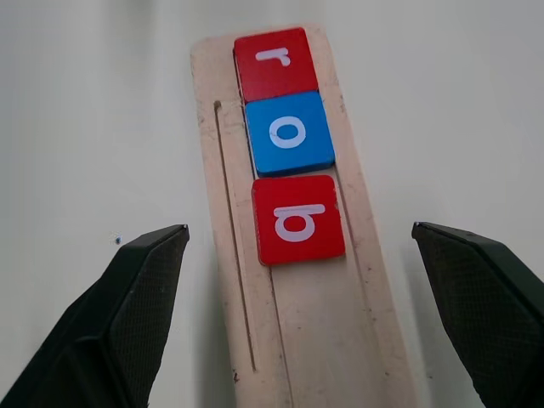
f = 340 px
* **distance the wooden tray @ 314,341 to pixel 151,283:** 6 centimeters
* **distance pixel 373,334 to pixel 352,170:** 6 centimeters
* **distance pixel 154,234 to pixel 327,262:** 6 centimeters
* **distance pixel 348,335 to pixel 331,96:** 9 centimeters
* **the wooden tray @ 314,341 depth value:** 11 centimeters
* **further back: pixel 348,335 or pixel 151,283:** pixel 348,335
